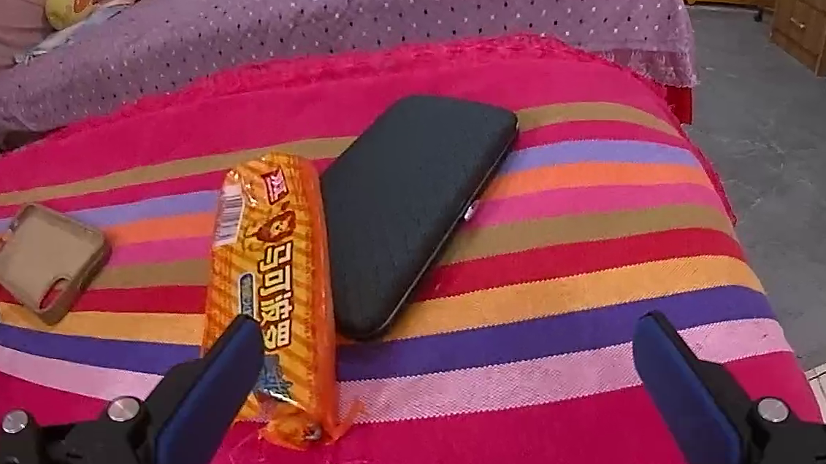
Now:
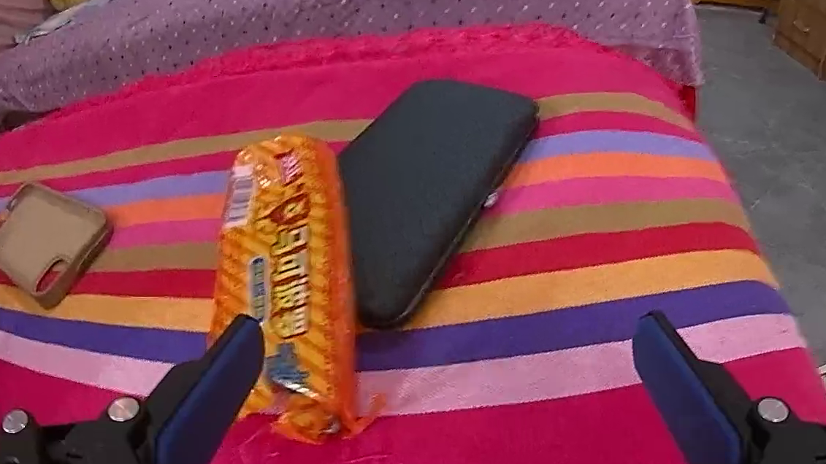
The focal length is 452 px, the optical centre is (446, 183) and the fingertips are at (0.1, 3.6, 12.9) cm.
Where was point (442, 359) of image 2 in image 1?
[421, 368]
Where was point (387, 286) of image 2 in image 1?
[371, 299]
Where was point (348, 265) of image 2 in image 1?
[330, 280]
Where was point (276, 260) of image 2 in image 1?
[263, 276]
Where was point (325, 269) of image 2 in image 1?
[308, 284]
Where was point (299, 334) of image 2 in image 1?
[283, 346]
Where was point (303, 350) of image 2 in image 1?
[287, 361]
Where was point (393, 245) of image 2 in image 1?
[376, 259]
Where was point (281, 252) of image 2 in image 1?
[267, 268]
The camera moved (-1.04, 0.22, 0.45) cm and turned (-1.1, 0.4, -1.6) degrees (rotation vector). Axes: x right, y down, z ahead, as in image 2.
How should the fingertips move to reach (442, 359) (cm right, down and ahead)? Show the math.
Same point in image 1: (421, 368)
Lens distortion: too large to triangulate
Depth by eye ≈ 15.1 cm
Right of the camera ≈ -0.1 cm
Down from the camera ≈ 6.2 cm
From the fingertips = (right, down, depth) − fingertips = (-0.1, 6.2, 15.1) − (0.1, 3.6, 12.9) = (-0.2, 2.6, 2.2) cm
Between the fingers? no
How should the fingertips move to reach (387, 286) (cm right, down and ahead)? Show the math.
Same point in image 1: (371, 299)
Lens distortion: too large to triangulate
Depth by eye ≈ 16.5 cm
Right of the camera = (x − centre x) × depth / focal length = (387 − 446) × 16.5 / 452 = -2.2 cm
Down from the camera = (y − centre y) × depth / focal length = (286 − 183) × 16.5 / 452 = 3.8 cm
From the fingertips = (right, down, depth) − fingertips = (-2.2, 3.8, 16.5) − (0.1, 3.6, 12.9) = (-2.3, 0.2, 3.6) cm
Between the fingers? no
